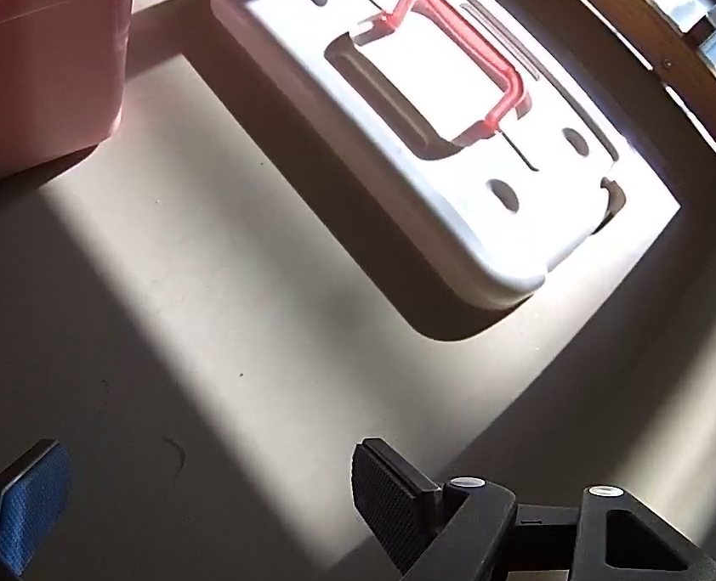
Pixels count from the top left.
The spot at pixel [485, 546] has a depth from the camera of 7.9 centimetres.
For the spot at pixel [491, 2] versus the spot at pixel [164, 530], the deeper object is the spot at pixel [491, 2].
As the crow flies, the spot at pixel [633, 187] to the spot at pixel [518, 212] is 13.7 centimetres.
